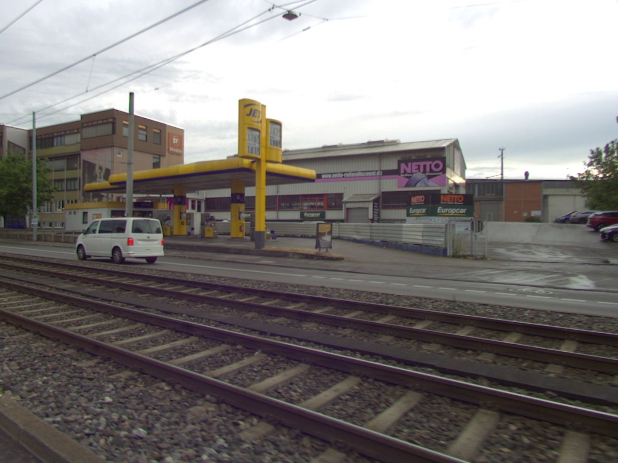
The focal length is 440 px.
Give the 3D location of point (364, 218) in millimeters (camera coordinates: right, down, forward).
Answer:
(5923, -1382, 48846)

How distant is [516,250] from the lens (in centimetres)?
2954

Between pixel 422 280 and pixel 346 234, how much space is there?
60.7ft

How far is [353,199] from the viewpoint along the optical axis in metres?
50.5

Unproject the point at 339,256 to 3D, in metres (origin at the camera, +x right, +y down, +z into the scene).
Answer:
(1.42, 1.16, 21.74)

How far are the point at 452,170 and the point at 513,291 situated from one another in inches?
1624

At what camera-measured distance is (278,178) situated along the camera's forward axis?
30533 mm

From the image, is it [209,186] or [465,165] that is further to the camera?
[465,165]

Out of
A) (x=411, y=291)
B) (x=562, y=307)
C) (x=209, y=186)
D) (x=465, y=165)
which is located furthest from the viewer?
(x=465, y=165)

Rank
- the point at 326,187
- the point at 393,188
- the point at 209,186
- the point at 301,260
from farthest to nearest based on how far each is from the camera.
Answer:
the point at 326,187 > the point at 393,188 > the point at 209,186 > the point at 301,260

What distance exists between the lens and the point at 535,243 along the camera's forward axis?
33.5m

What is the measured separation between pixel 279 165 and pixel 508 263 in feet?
41.6

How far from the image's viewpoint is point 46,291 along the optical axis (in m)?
10.3

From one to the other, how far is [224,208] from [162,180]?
27.9 meters

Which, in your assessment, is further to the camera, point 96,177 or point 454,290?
point 96,177

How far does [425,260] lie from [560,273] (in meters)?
6.13

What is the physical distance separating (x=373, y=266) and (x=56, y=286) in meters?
12.6

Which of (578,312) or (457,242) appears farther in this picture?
(457,242)

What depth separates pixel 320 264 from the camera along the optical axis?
2028 cm

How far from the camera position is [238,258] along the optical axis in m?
23.3

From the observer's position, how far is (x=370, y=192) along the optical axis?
51002mm

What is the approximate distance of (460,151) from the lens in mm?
57183

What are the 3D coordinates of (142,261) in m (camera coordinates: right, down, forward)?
(-6.46, 1.15, 16.49)
